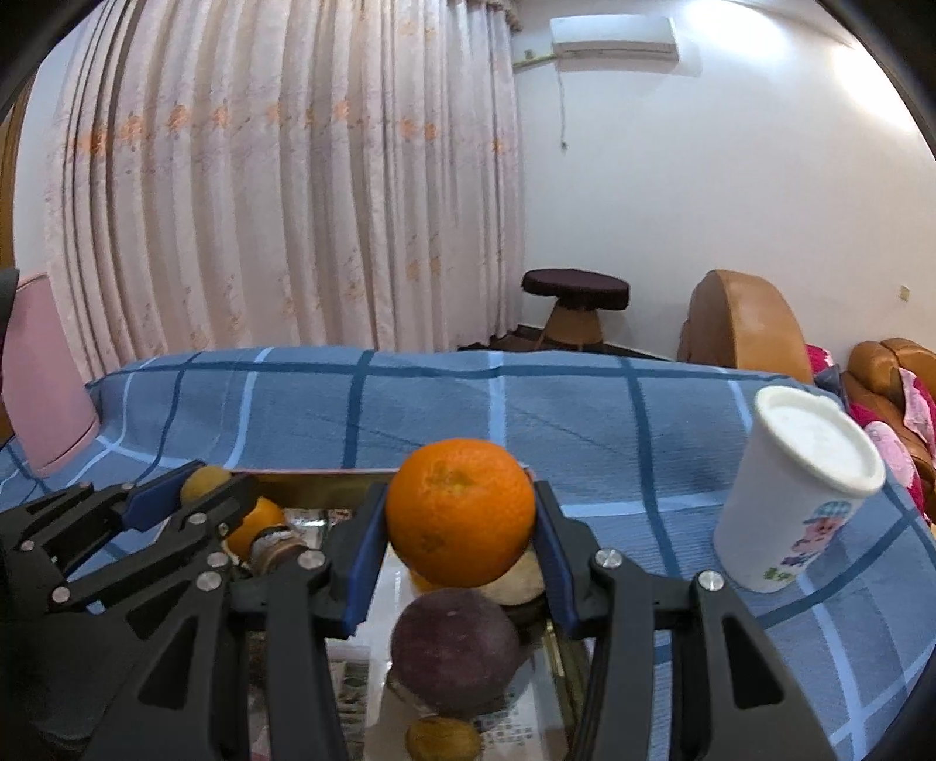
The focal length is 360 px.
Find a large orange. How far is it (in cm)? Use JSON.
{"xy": [461, 513], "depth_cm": 8.9}
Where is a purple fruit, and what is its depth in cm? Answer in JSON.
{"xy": [457, 650], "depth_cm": 9.7}
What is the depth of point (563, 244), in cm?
219.7
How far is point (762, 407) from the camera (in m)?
0.135
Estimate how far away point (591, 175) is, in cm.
186.0
